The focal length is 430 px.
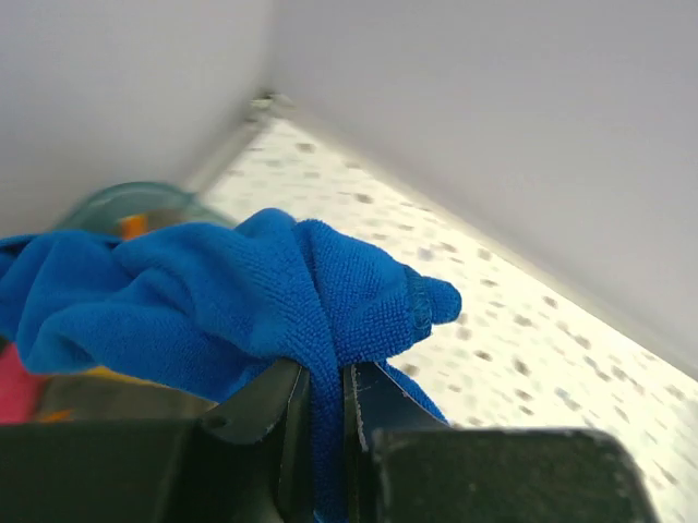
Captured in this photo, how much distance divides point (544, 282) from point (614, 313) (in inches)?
5.35

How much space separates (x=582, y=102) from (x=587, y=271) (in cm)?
29.7

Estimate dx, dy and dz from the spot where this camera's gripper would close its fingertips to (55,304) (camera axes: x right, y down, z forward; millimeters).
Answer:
(-99, -10, 2)

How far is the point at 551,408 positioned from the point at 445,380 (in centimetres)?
16.5

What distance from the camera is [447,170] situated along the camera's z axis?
0.63 m

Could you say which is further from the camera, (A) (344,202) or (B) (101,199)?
(A) (344,202)

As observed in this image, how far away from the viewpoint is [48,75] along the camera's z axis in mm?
296

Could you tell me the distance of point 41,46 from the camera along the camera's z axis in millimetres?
279

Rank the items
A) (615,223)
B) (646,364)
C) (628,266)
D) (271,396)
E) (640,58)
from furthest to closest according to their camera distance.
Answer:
1. (646,364)
2. (628,266)
3. (615,223)
4. (640,58)
5. (271,396)

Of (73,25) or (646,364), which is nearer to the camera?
(73,25)

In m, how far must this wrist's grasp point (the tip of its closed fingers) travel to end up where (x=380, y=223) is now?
0.48

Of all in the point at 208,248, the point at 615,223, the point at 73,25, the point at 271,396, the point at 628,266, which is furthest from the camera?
the point at 628,266

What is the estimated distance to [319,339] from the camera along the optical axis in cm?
10.7

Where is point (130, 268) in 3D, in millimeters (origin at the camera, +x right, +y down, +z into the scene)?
(-82, 1, 153)

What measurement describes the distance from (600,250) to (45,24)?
0.67 metres

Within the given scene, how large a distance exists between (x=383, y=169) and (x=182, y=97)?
1.006 feet

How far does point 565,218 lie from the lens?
604 mm

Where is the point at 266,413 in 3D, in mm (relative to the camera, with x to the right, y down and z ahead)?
(-16, 27, 77)

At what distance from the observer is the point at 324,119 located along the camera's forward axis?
66.2 cm

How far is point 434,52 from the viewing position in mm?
500

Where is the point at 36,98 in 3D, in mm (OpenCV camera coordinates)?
(-226, -118, 298)

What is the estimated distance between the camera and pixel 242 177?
1.923 ft

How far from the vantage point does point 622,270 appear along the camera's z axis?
631 mm

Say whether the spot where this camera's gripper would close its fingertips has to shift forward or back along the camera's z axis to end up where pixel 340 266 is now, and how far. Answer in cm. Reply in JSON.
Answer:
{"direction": "back", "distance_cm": 2.5}

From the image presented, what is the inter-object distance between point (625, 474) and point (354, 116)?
2.121 feet

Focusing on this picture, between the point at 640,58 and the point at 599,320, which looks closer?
the point at 640,58

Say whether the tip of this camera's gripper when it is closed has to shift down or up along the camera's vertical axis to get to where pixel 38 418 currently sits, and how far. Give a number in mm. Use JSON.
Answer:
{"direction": "down", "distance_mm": 110}
